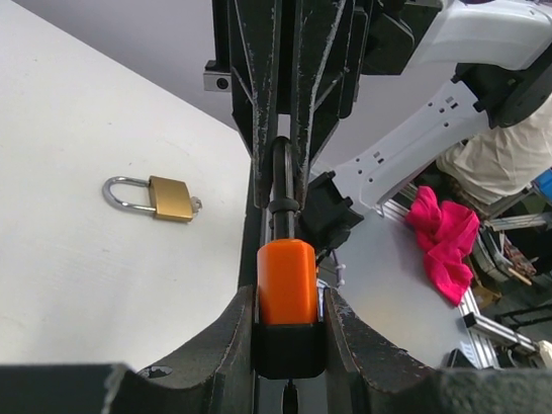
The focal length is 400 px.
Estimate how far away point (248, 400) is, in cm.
10.2
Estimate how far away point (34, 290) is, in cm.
37.5
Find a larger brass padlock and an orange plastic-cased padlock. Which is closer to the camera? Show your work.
Larger brass padlock: pixel (171, 201), depth ≈ 52.8 cm
Orange plastic-cased padlock: pixel (286, 260), depth ≈ 12.4 cm
Comparison: 12.4 < 52.8
Answer: orange plastic-cased padlock
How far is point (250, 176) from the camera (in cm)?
69.5
